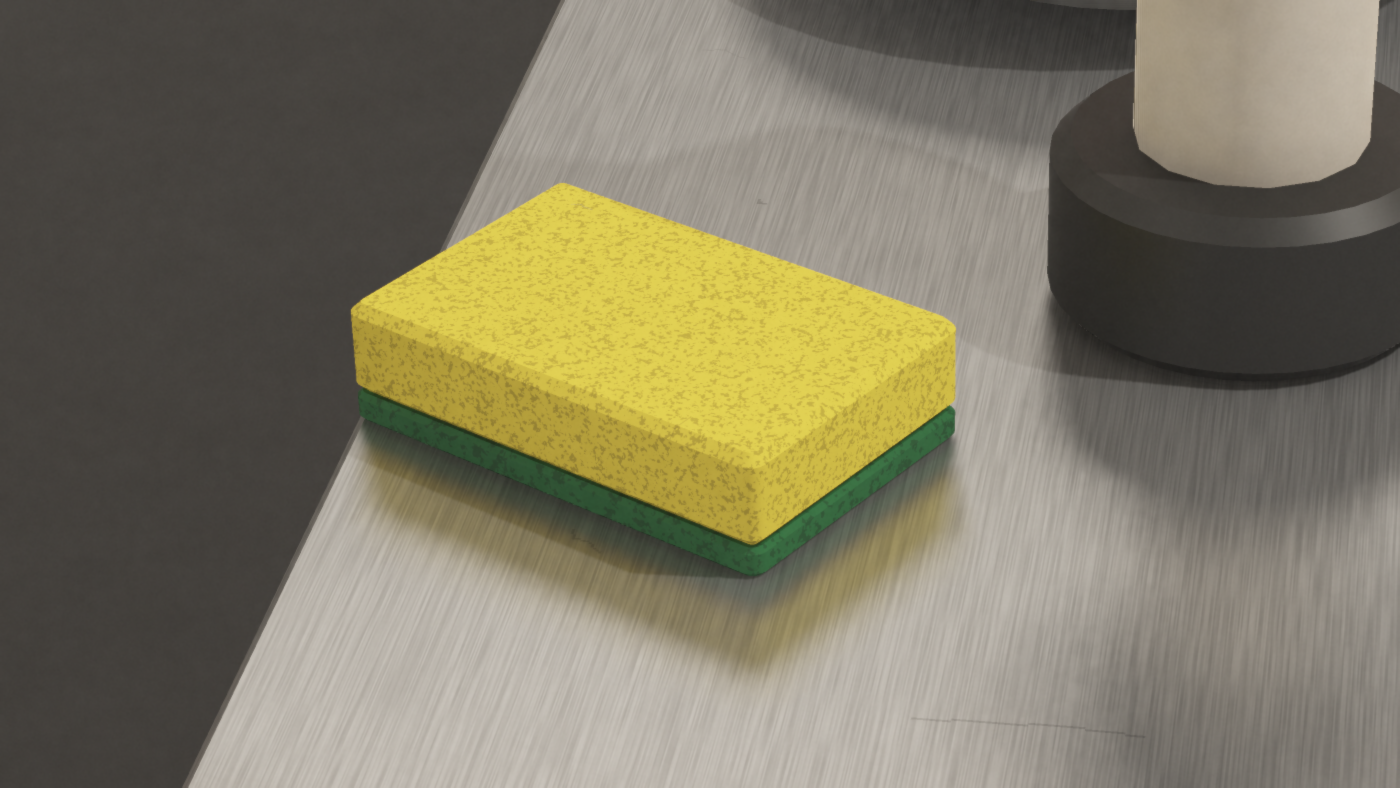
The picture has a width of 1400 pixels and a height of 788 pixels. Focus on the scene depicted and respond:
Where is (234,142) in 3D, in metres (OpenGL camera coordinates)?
(-0.295, 0.159, -2.508)

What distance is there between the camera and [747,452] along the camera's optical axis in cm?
68.6

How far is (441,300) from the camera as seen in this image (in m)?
0.735

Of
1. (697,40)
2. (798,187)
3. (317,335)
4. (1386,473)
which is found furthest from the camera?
(317,335)

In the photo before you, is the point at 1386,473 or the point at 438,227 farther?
the point at 438,227

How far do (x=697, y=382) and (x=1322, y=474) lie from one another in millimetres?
116

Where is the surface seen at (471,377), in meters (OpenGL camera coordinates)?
(-0.042, 0.003, -0.721)

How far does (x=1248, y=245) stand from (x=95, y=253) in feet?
5.645

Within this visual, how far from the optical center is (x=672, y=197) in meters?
0.821

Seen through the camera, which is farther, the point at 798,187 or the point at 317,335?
the point at 317,335

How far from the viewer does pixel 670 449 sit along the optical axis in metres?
0.695

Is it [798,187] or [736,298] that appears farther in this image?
[798,187]

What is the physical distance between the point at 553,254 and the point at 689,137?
0.102m

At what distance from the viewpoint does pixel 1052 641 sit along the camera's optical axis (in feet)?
2.223

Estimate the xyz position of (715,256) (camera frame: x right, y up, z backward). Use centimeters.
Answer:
(0.3, 2.6, -74.6)

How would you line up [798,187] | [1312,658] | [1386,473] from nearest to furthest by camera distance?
[1312,658] < [1386,473] < [798,187]

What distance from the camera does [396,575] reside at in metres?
0.701

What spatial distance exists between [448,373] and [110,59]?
193.6 cm

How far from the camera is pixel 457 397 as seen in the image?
726 mm

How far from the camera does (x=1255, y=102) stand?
73.4 centimetres

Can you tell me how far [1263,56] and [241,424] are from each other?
1526 mm

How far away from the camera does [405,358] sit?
730mm

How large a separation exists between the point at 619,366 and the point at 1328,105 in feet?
0.467
